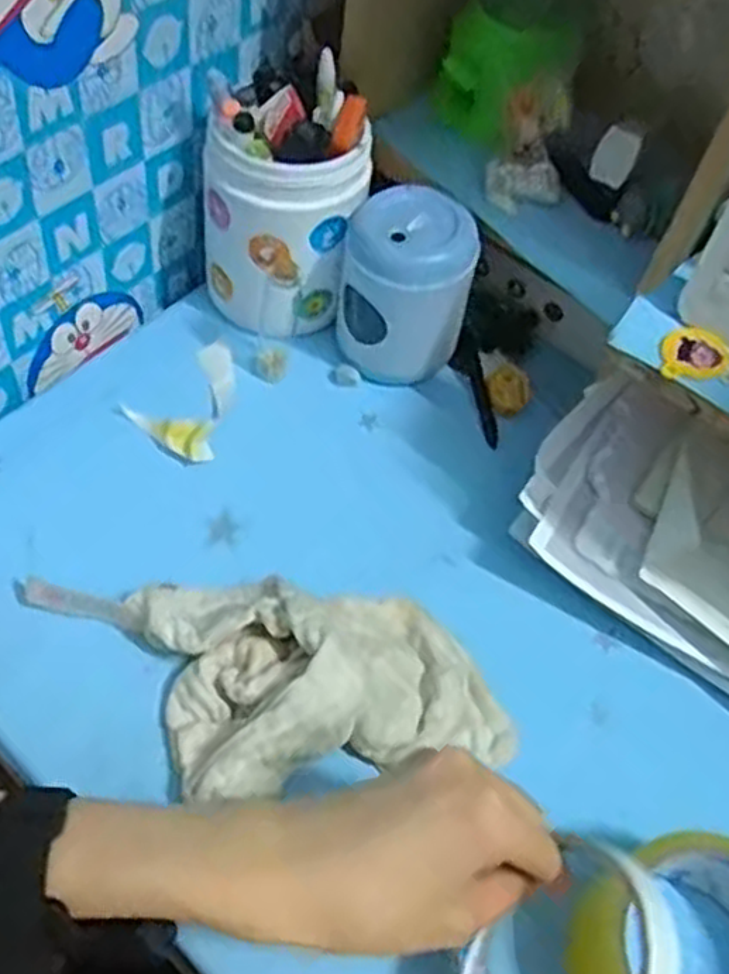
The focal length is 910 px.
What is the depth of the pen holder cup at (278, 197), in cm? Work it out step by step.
Endpoints: (326, 47), (326, 328)
True span ≈ 16.4 cm
Span in the image = 328 − 47 = 281 px
Depth = focal length × true span ÷ span in the image = 910 × 16.4 ÷ 281 = 53.1 cm
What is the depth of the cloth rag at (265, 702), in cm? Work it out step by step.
Endpoints: (16, 587), (514, 749)
True span ≈ 24.1 cm
Span in the image = √((514 − 16)² + (749 − 587)²) = 524 px
Depth = focal length × true span ÷ span in the image = 910 × 24.1 ÷ 524 = 41.9 cm
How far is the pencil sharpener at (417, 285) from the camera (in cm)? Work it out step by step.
Endpoints: (427, 186), (378, 383)
True span ≈ 11.8 cm
Span in the image = √((427 − 378)² + (383 − 186)²) = 203 px
Depth = focal length × true span ÷ span in the image = 910 × 11.8 ÷ 203 = 52.9 cm
